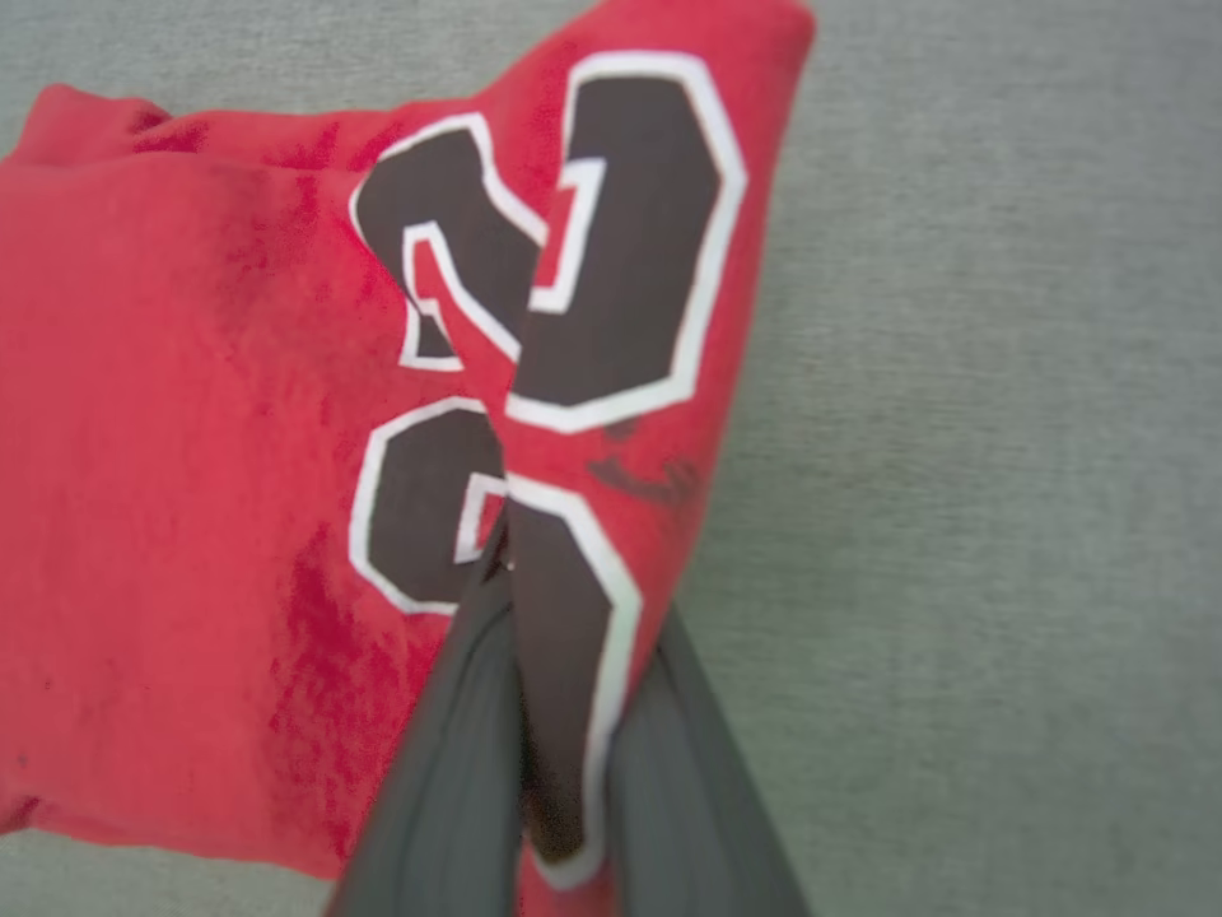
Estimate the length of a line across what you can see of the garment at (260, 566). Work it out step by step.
Physical size ≈ 14.8 cm
Endpoints: (245, 857), (285, 116)
Size in pixels = √((285 - 245)² + (857 - 116)²) = 742 px
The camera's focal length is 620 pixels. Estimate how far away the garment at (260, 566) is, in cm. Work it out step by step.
Depth = focal length × physical size / size in pixels = 620 × 14.8 / 742 = 12.4 cm
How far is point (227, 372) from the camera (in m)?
0.11
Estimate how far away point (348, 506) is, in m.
0.10
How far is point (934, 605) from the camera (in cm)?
12.8
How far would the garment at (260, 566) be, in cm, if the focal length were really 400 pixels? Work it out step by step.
Depth = focal length × physical size / size in pixels = 400 × 14.8 / 742 = 8.0 cm
